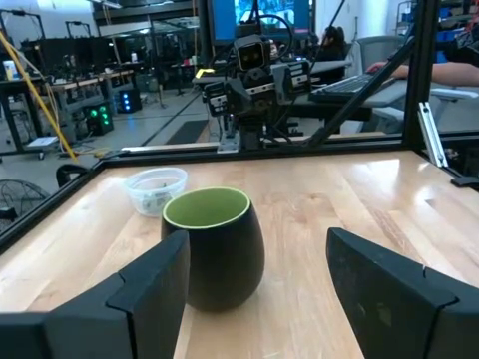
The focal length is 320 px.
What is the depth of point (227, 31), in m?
1.13
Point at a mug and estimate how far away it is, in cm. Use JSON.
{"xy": [211, 212], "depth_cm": 34.9}
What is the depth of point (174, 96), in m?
5.33
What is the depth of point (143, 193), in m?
0.51
